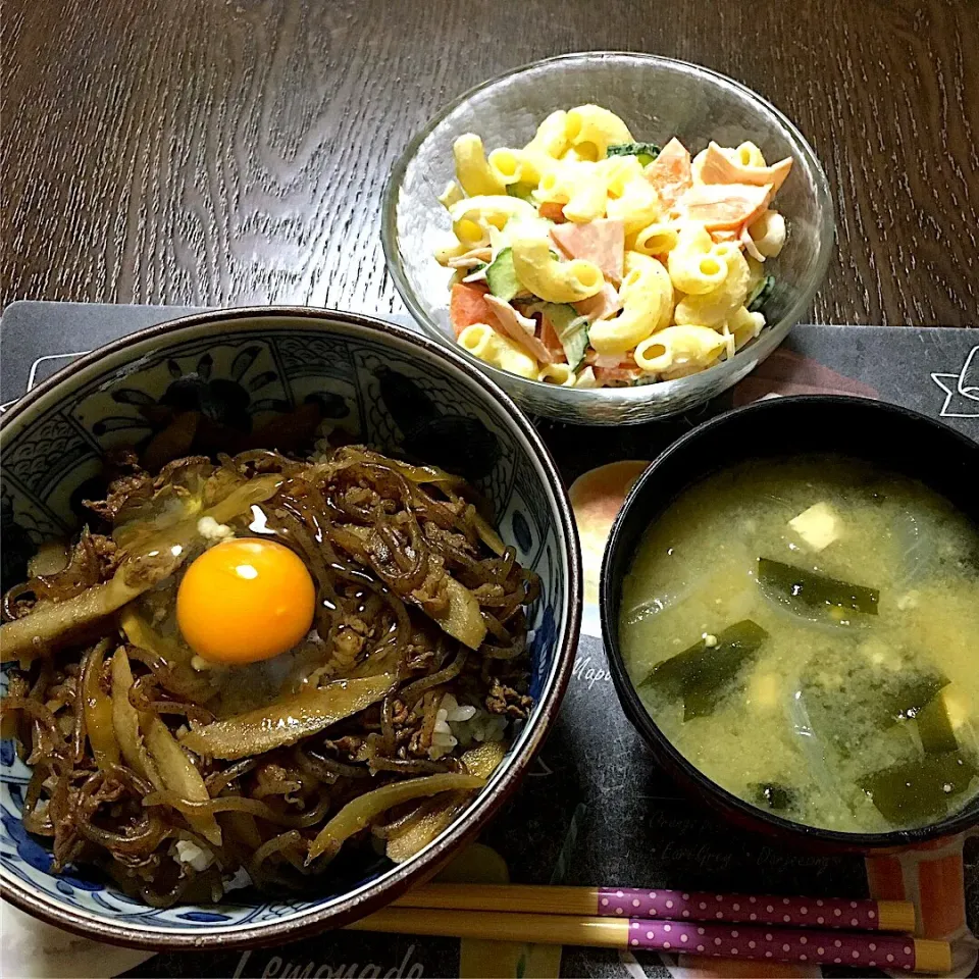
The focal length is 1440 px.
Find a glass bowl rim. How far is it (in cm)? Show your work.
Pixel: (610, 56)
Edges: (380, 227), (833, 221)
Size in the image = sqrt((833 - 380)**2 + (227 - 221)**2) = 453 px
Real size ~ 14.9 cm
Depth = focal length * real size / size in the image = 1440 * 14.9 / 453 = 47.4 cm
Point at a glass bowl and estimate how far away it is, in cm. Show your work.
Pixel: (648, 118)
Edges: (384, 195), (831, 213)
Size in the image = sqrt((831 - 384)**2 + (213 - 195)**2) = 447 px
Real size ~ 15.3 cm
Depth = focal length * real size / size in the image = 1440 * 15.3 / 447 = 49.3 cm
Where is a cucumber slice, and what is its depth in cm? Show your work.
Pixel: (568, 330)
Edges: (555, 303), (580, 365)
Size in the image = sqrt((580 - 555)**2 + (365 - 303)**2) = 67 px
Real size ~ 2.1 cm
Depth = focal length * real size / size in the image = 1440 * 2.1 / 67 = 45.1 cm
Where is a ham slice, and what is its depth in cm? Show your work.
Pixel: (739, 171)
Edges: (701, 164), (787, 175)
Size in the image = sqrt((787 - 701)**2 + (175 - 164)**2) = 87 px
Real size ~ 2.9 cm
Depth = focal length * real size / size in the image = 1440 * 2.9 / 87 = 48.0 cm
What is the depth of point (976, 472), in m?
0.392
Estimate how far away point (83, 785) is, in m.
0.363
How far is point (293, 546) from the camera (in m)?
0.382
